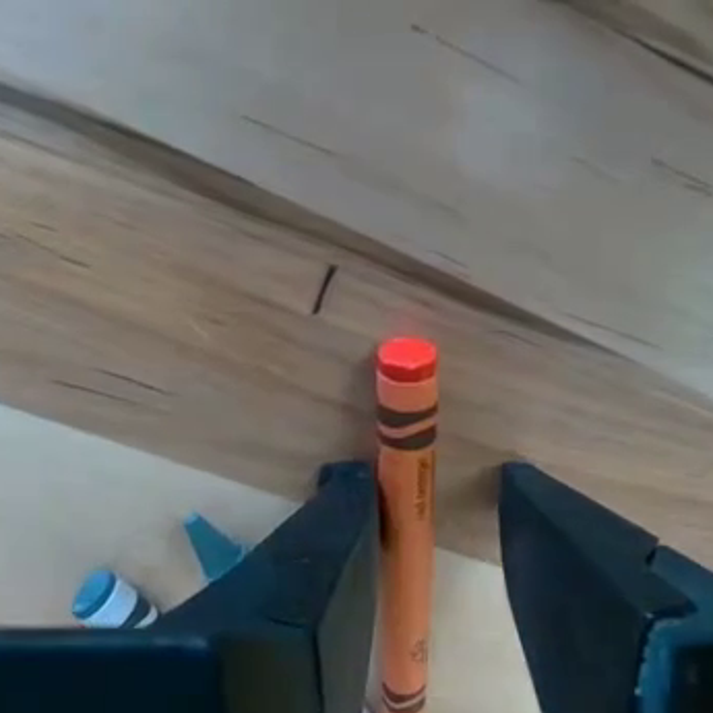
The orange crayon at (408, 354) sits 28mm from the gripper's fingertips.
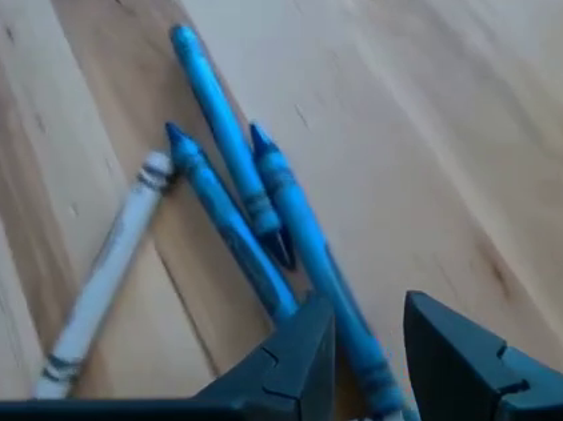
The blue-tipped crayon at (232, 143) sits 66mm from the gripper's fingertips.
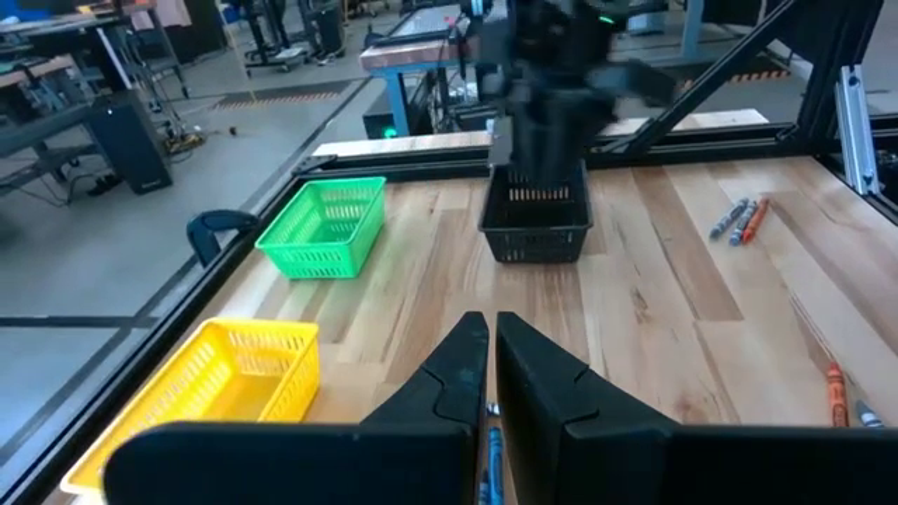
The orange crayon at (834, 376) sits 350mm from the gripper's fingertips.
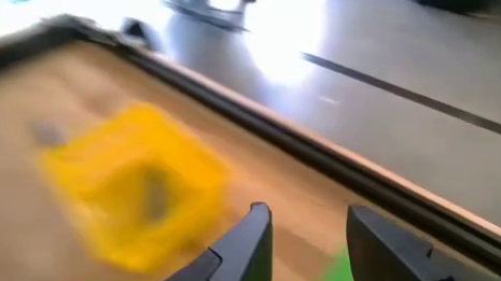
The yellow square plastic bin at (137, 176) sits 300mm from the gripper's fingertips.
